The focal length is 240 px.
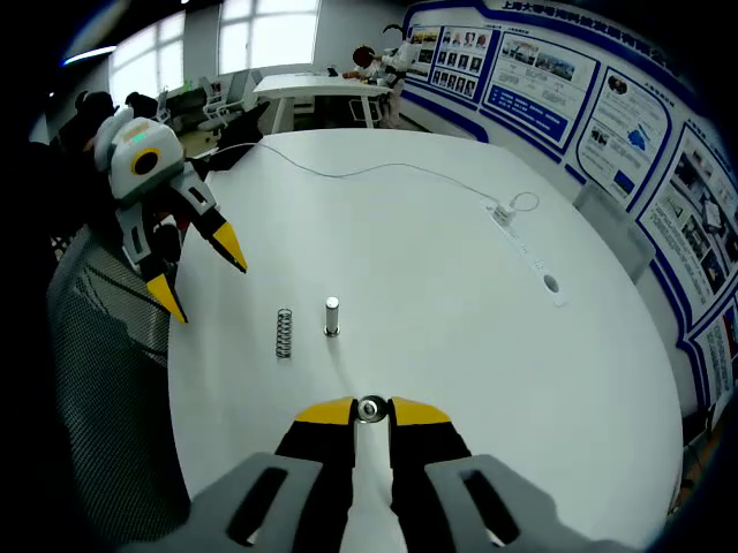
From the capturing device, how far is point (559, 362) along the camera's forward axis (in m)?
0.27

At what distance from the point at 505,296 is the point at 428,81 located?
3.77 m

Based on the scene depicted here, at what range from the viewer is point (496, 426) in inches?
8.37

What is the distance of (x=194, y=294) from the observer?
0.835 ft

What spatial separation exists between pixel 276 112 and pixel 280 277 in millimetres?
2218

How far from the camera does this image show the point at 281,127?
1758 mm

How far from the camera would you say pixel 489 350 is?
0.27 meters

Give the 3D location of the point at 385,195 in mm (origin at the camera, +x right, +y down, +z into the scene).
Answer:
(23, -167, 435)

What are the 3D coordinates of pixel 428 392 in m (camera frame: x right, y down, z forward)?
(0.057, 0.112, 0.232)

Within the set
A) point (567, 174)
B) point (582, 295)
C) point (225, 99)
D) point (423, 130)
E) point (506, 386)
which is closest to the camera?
point (506, 386)

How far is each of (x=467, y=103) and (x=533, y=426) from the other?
10.482 ft

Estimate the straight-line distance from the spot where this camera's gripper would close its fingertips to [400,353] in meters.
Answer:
0.13

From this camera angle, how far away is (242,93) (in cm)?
162.3

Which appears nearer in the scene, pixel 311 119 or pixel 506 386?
pixel 506 386

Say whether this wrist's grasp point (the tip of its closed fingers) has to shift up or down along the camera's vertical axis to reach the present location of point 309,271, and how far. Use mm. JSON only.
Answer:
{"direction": "up", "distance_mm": 79}

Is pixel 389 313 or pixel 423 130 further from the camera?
pixel 423 130

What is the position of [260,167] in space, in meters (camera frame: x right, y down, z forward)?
(-0.252, -0.261, 0.457)

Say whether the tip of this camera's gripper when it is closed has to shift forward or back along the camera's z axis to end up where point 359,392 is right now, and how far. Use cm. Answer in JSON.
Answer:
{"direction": "forward", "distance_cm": 9.8}

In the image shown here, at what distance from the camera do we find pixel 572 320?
323 mm

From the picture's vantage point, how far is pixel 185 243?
0.988 feet

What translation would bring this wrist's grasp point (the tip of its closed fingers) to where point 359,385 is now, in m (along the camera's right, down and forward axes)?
(-0.018, 0.038, 0.102)

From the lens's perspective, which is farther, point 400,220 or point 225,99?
point 225,99

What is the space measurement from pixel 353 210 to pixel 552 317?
380 mm

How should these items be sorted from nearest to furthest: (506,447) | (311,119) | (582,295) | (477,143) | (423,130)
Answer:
(506,447) → (582,295) → (477,143) → (311,119) → (423,130)

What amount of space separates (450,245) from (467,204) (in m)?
0.16

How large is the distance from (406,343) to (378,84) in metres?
2.35

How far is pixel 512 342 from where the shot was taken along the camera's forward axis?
0.924 feet
